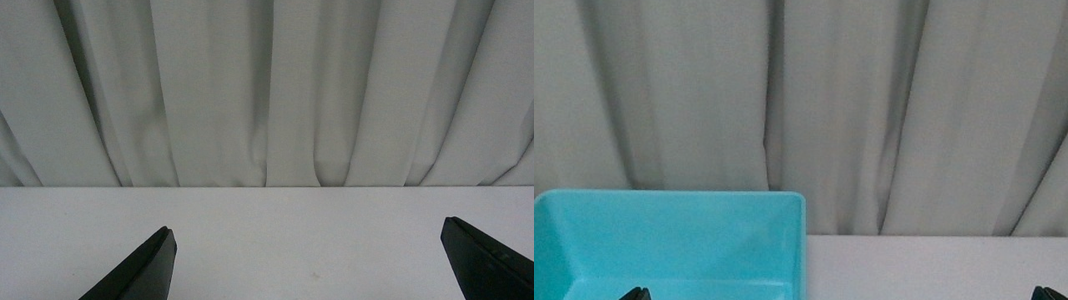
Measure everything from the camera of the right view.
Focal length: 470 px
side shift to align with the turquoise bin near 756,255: Left: 4.2 centimetres.
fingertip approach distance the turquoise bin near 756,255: 29.2 centimetres.
